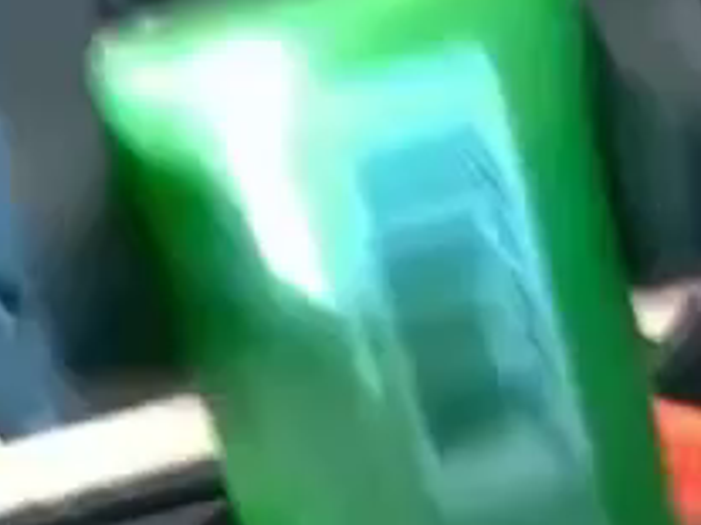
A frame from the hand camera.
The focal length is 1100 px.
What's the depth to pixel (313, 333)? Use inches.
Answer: About 3.3in.
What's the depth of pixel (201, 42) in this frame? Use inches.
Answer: Somewhere near 3.3in.
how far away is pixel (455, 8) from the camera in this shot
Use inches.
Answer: 3.2in, roughly.
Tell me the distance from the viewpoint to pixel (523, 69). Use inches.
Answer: That's 3.2in.
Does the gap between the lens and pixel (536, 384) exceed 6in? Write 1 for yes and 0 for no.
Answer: 0
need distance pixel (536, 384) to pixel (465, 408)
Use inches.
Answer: About 0.2in apart.
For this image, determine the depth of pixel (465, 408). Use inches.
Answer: 3.3in.
